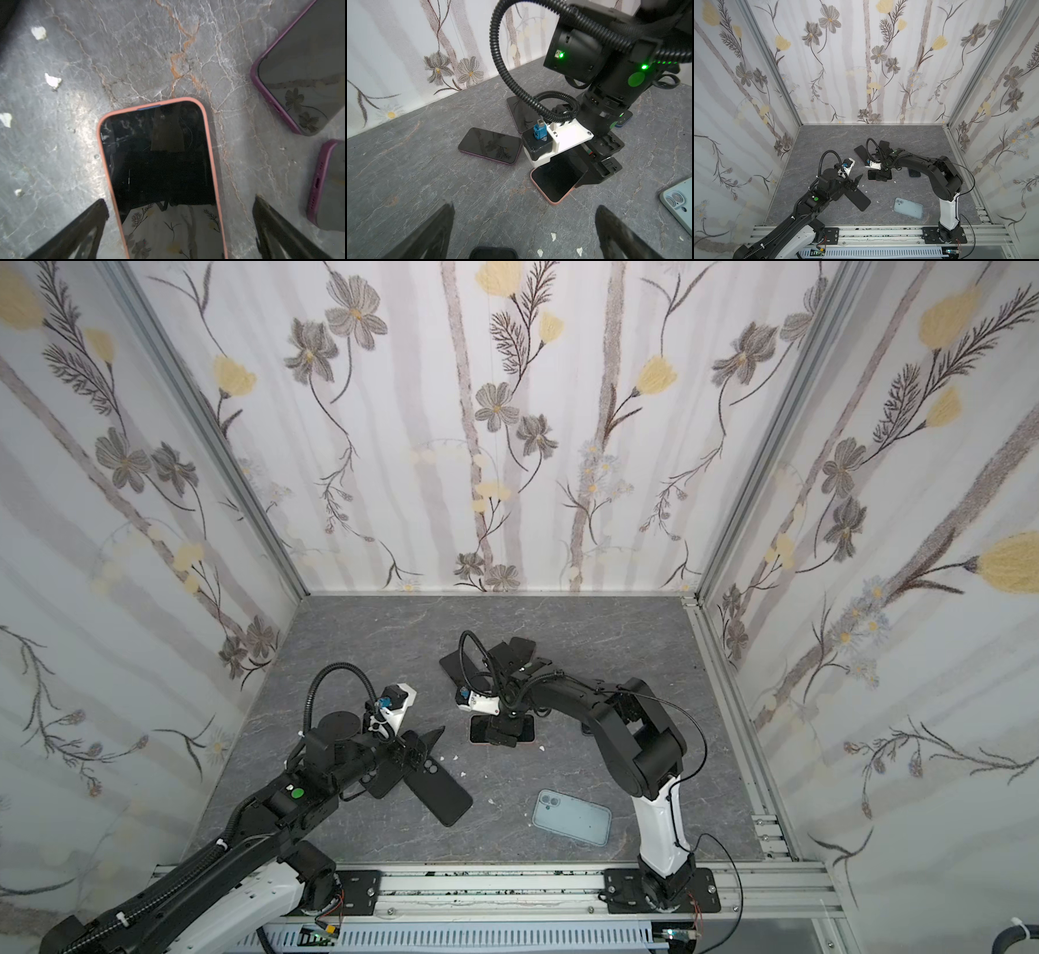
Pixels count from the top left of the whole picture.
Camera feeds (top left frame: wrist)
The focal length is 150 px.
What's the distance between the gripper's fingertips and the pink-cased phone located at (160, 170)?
About 1.0 inches
